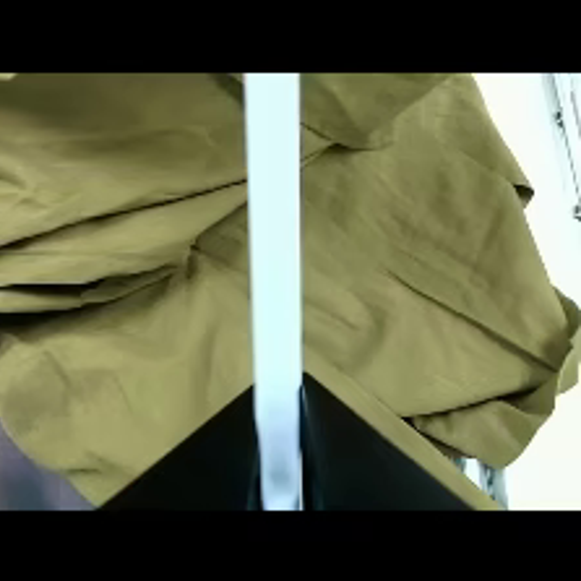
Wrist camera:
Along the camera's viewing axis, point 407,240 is 36.8cm out.
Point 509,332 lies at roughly 35.3cm from the camera.
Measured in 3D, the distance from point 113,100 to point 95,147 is 3.0cm.
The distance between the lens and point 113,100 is 32.4cm.
